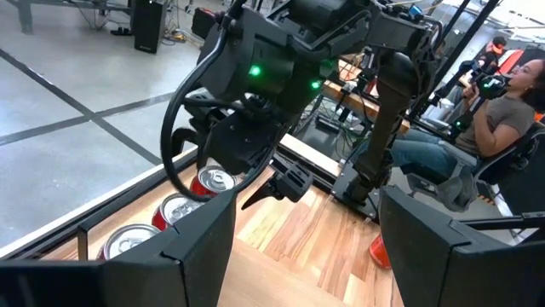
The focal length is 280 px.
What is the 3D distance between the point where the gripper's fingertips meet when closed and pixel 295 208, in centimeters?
54.7

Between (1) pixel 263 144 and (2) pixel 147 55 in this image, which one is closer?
(1) pixel 263 144

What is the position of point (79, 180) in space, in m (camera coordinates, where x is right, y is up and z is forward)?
(-1.072, -0.135, 1.504)

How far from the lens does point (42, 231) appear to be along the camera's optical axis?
0.389 meters

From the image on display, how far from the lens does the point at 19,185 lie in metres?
1.354

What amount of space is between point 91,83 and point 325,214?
2473mm

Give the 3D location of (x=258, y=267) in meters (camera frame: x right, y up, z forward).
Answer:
(-0.025, -0.176, 0.434)

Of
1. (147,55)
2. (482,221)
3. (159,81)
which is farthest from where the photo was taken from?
(147,55)

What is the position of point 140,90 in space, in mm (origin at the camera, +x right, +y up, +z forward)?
(-1223, 591, 2501)

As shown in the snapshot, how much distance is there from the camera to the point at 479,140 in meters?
1.627

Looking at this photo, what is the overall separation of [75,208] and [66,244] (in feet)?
3.921

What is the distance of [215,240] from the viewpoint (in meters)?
0.080

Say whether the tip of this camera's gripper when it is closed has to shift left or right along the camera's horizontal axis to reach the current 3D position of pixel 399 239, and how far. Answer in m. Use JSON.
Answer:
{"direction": "right", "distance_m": 0.030}

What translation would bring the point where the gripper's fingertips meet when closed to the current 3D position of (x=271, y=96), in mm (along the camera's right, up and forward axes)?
(-13, 76, 159)

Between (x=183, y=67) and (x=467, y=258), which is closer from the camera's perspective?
(x=467, y=258)

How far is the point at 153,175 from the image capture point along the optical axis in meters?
0.547

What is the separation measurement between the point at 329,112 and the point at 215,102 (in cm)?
268.7

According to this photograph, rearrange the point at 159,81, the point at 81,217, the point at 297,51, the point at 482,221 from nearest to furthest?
the point at 297,51 < the point at 81,217 < the point at 482,221 < the point at 159,81

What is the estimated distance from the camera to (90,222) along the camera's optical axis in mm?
422

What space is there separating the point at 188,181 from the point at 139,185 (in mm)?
101

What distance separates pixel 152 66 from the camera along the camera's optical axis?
301.5cm

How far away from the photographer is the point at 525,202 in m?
2.049

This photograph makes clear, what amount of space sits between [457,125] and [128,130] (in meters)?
2.205

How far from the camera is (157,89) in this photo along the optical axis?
2.648m

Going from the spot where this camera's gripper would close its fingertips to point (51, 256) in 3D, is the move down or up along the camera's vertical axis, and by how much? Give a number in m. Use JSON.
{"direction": "down", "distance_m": 0.119}

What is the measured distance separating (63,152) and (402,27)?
6.273 feet
